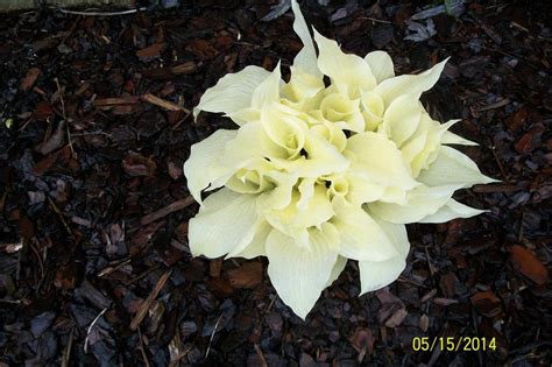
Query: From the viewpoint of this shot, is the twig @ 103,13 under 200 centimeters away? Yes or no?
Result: yes
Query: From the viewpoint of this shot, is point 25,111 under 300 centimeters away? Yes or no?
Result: yes
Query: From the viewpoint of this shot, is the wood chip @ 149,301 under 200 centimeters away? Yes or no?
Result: yes
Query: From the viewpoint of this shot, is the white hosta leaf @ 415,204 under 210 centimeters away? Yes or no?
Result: yes
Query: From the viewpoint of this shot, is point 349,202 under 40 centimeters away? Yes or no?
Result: no
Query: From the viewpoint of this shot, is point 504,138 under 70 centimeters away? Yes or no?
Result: no
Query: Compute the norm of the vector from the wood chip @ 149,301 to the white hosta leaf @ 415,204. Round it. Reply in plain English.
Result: I'd say 35 centimeters.
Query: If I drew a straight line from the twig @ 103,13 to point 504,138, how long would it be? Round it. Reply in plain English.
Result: That's roughly 56 centimeters.
